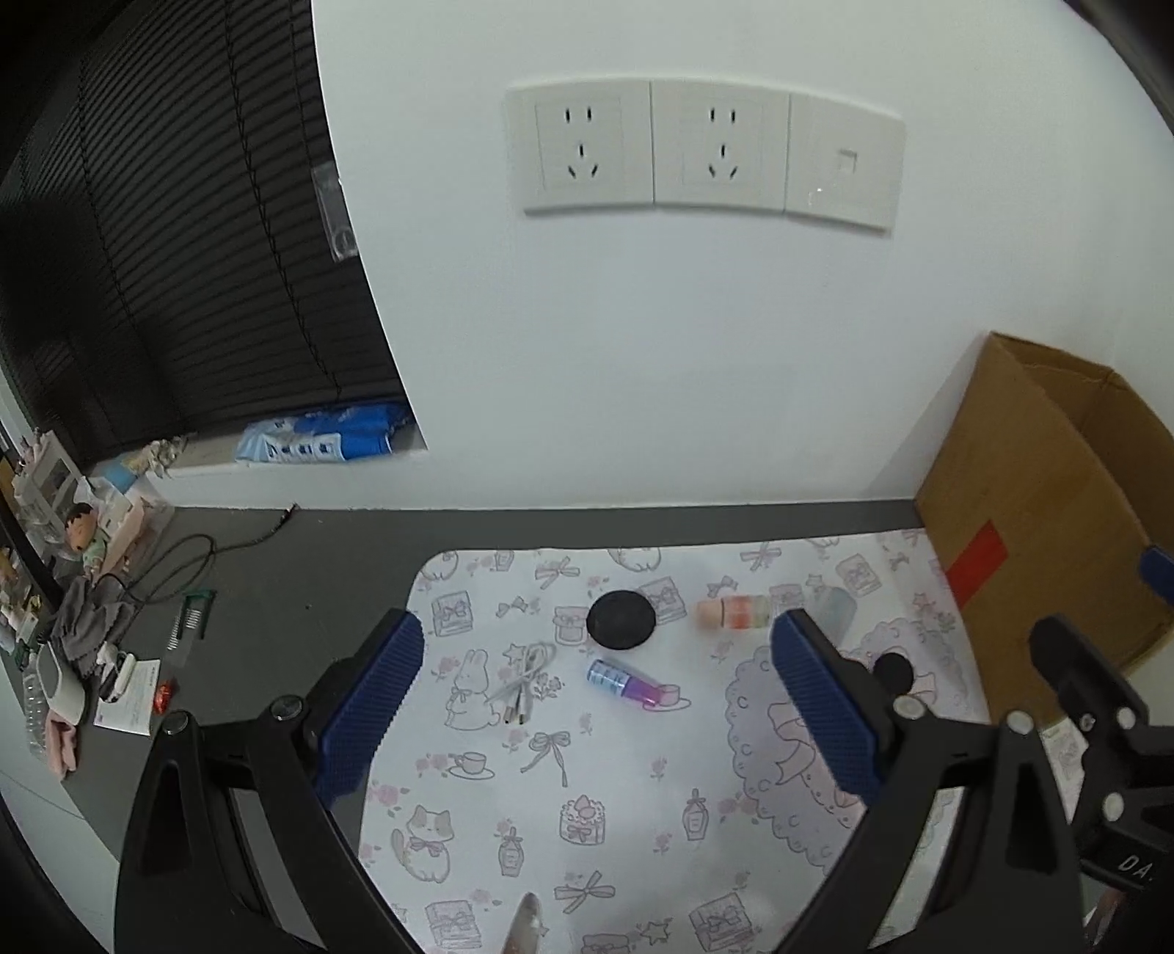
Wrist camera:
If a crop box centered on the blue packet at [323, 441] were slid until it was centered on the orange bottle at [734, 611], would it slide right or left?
right
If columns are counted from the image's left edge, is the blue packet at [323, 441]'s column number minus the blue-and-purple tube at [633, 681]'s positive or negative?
negative
